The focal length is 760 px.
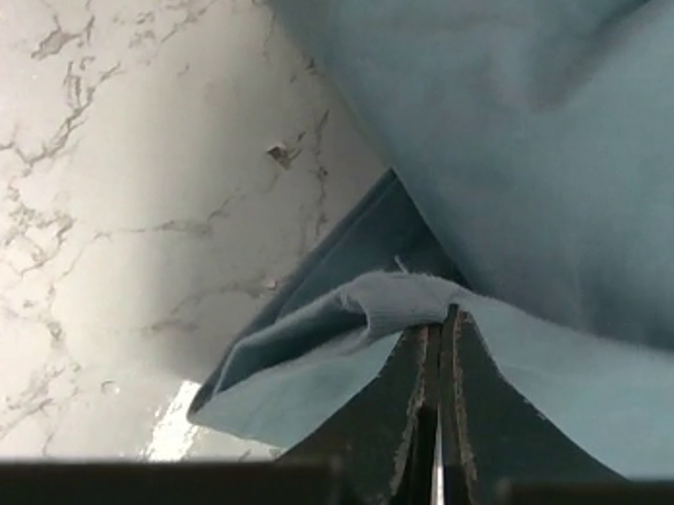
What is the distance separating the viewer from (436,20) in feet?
0.846

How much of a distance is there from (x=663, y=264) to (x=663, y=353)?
40 mm

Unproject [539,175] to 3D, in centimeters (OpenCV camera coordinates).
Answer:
(7.7, -3.0, 28.3)

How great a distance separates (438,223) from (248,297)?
7.3cm

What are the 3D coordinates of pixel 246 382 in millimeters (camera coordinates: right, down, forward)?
(-28, 41, 248)

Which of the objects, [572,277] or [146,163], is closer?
[146,163]

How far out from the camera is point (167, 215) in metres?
0.250

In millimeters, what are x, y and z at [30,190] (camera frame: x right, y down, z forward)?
(-89, -18, 236)

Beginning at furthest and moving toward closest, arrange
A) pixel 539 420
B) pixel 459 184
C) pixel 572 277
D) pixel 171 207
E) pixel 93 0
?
pixel 572 277
pixel 459 184
pixel 171 207
pixel 93 0
pixel 539 420

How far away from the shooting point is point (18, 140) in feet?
0.758

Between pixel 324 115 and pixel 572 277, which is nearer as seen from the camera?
pixel 324 115

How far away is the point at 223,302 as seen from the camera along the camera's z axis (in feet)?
0.864

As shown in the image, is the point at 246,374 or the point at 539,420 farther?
the point at 246,374

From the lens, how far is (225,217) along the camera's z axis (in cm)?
25.5

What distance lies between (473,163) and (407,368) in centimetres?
17.5

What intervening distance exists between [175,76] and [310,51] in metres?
0.043

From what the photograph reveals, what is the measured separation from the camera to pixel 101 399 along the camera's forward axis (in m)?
0.260

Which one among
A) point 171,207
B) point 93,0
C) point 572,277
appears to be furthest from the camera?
point 572,277

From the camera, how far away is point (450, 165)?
0.271m

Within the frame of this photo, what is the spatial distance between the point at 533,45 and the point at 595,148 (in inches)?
1.92

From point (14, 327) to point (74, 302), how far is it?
0.060ft

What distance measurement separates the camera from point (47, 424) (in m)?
0.257

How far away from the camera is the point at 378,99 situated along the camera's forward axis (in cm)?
25.7
